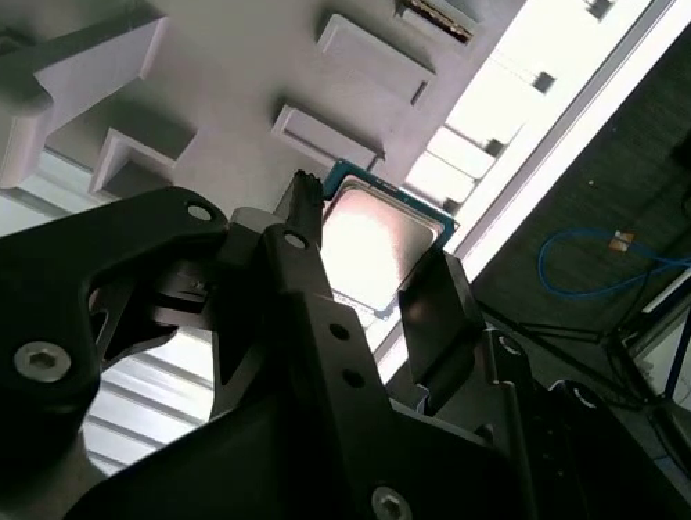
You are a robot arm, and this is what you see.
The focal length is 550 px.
Tell which is farther away: the spot at 234,149 or the spot at 453,341.
A: the spot at 453,341
B: the spot at 234,149
=> B
Of the spot at 90,168 and the spot at 331,260, which lies nearer to the camera?
A: the spot at 331,260
B: the spot at 90,168
=> A
Where along the depth axis is the spot at 31,217, counting from the camera?
A: 61.2 cm
B: 32.2 cm
=> B
The spot at 92,483 and the spot at 40,36: which one is nearer to the camera?
A: the spot at 92,483
B: the spot at 40,36
=> A
Distance between the spot at 331,260 and the spot at 90,168 please
A: 21.6 cm
B: 31.6 cm
=> A
